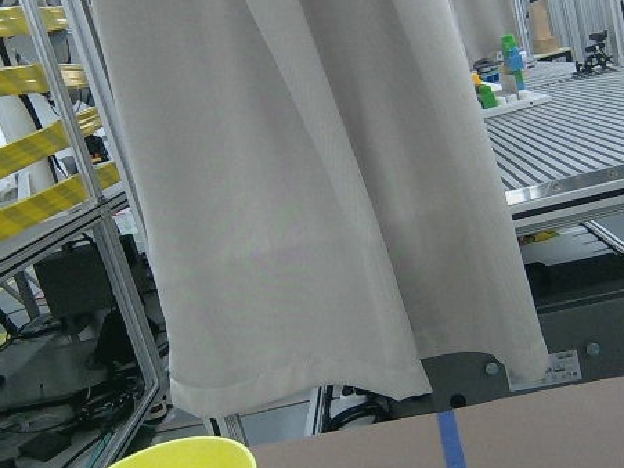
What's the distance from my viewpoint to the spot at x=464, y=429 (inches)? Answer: approx. 14.7 inches
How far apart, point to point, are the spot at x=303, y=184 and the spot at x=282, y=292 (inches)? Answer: approx. 5.0 inches
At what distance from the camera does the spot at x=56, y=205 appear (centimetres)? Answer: approx. 191.9 centimetres
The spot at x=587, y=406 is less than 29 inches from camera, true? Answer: yes
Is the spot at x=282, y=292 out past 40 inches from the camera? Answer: no
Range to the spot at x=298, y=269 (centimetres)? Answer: approx. 70.9 centimetres
